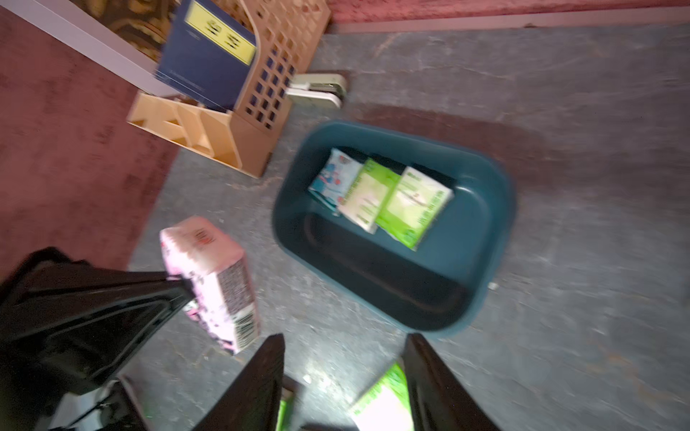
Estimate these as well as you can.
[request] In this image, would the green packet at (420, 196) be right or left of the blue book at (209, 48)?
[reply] right
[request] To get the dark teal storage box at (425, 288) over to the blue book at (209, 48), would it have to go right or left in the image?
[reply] left
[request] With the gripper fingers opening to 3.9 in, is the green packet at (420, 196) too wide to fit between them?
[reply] No.
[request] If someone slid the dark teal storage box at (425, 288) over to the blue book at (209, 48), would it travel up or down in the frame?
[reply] up
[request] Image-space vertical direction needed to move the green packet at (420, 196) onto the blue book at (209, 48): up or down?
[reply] up
